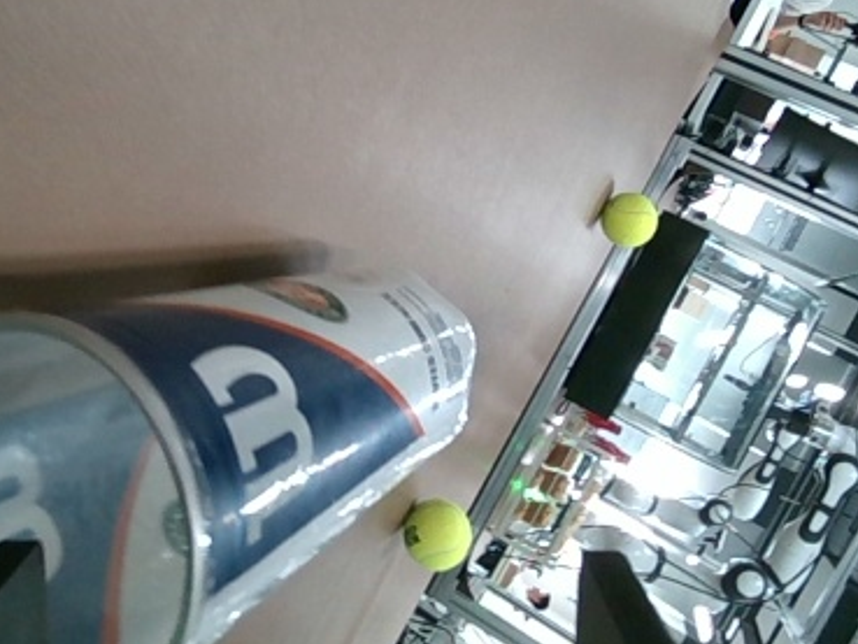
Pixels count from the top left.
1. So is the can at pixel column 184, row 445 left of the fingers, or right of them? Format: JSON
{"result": "left"}
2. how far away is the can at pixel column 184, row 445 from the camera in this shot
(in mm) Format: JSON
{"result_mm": 158}
